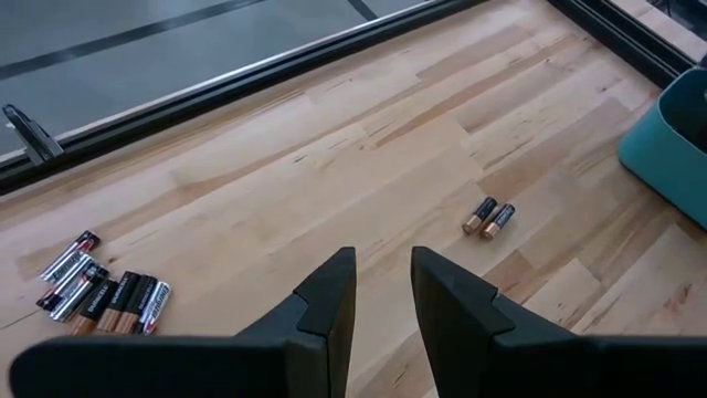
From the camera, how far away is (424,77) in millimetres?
473

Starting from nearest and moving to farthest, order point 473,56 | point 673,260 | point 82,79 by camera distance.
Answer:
point 673,260
point 473,56
point 82,79

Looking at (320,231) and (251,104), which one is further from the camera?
(251,104)

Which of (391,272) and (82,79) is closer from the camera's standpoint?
(391,272)

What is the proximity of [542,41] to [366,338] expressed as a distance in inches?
20.31

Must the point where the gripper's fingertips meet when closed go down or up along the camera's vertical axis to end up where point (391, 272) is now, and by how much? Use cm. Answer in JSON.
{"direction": "down", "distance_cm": 4.9}

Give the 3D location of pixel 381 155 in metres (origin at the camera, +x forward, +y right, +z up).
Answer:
(0.406, 0.029, 0.053)

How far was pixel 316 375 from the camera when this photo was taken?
0.050 meters

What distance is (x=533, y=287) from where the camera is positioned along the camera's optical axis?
355mm

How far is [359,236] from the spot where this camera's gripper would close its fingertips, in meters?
0.248

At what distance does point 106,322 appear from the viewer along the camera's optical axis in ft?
0.922

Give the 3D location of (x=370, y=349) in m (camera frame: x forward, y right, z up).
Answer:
(0.309, 0.013, -0.128)

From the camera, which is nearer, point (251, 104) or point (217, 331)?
point (217, 331)

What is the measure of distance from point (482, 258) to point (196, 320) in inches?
10.80

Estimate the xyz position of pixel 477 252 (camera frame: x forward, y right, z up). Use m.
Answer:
(0.365, 0.125, -0.052)

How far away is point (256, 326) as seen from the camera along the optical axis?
0.201 feet

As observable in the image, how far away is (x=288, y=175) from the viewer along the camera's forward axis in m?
0.378

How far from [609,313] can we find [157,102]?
518mm

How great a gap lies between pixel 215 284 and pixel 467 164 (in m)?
0.298

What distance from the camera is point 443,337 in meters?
0.080

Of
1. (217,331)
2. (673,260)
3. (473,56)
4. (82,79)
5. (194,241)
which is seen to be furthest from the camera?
(82,79)

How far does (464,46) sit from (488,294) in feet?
1.706

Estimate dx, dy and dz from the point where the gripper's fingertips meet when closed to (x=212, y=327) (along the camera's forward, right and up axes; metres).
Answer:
(0.191, -0.131, -0.087)

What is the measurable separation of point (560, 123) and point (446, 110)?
0.156 meters

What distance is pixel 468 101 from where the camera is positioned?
46.5 cm

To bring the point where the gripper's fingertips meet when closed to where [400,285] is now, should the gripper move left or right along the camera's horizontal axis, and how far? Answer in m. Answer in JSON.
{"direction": "right", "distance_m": 0.032}

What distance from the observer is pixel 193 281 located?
316 millimetres
